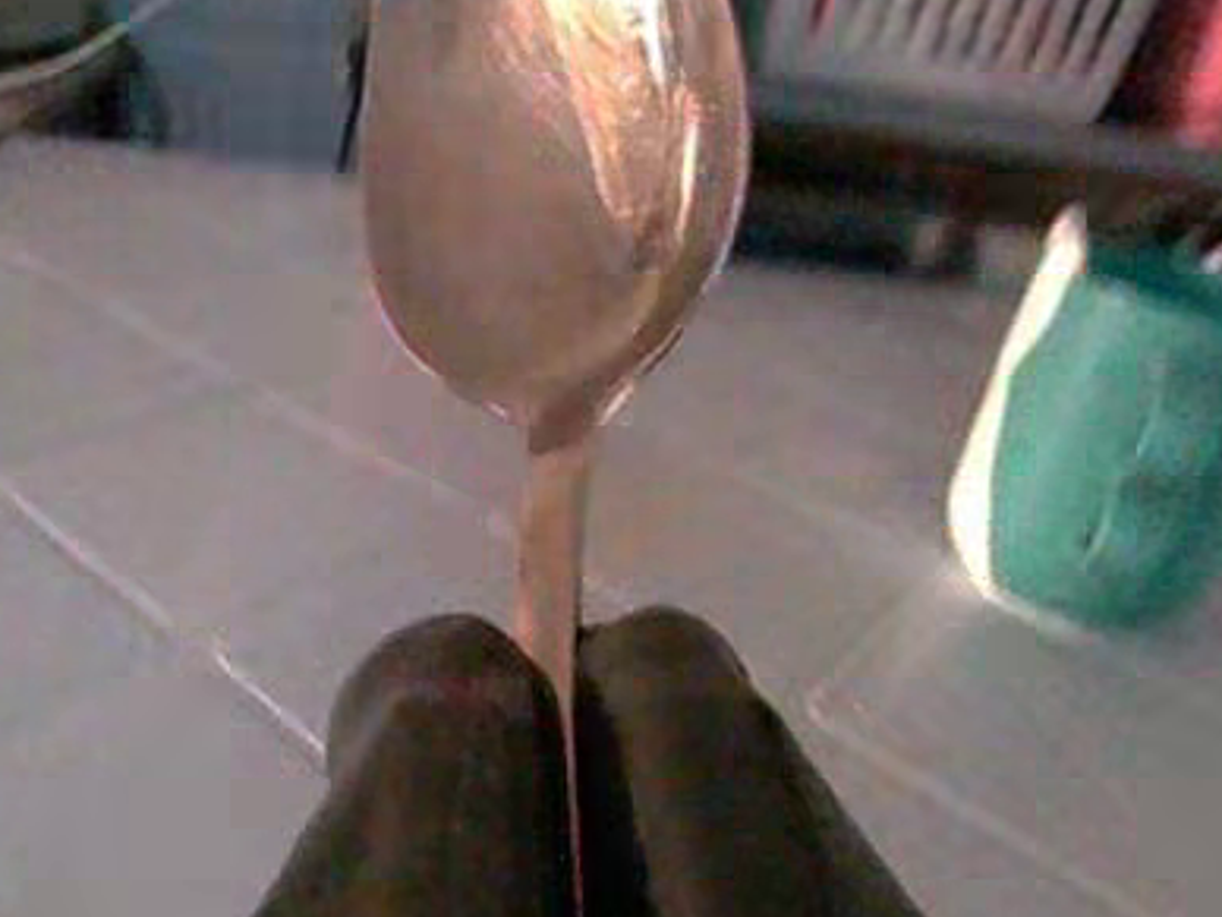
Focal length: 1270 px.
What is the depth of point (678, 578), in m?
0.333
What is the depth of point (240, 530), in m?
0.325
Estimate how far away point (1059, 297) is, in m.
0.308
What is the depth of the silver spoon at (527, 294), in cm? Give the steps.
Actual size ≈ 3.1 cm
Edges: (379, 294), (697, 294)
Apparent size = 697 − 379 = 318 px
Distance = focal length × actual size ÷ apparent size = 1270 × 3.1 ÷ 318 = 12.4 cm
